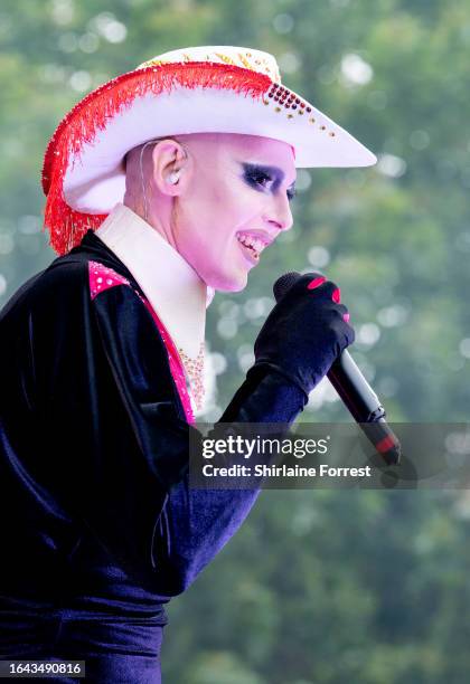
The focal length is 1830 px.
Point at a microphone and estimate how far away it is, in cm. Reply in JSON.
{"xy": [354, 391], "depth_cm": 198.9}
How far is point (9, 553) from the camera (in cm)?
185.4
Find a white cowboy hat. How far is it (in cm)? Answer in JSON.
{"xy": [175, 113], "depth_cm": 200.5}
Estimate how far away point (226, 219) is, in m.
2.009
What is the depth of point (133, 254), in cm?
198.4
